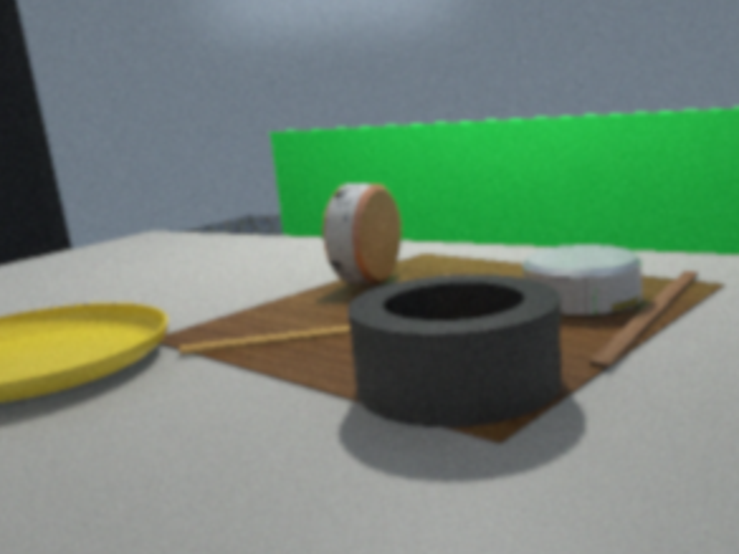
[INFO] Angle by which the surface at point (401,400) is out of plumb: 0°
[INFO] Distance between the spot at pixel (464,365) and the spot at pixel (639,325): 17.5 centimeters
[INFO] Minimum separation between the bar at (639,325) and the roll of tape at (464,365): 2.0 centimeters
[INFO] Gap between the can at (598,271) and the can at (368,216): 13.5 centimeters
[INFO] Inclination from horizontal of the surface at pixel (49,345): 1°
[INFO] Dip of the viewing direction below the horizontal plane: 13°
